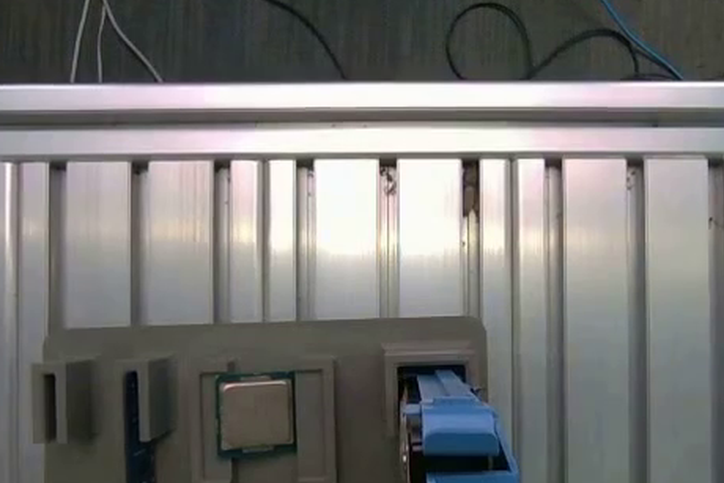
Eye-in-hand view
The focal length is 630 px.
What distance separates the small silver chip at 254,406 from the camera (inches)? 11.0
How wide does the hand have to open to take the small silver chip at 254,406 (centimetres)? 3.2
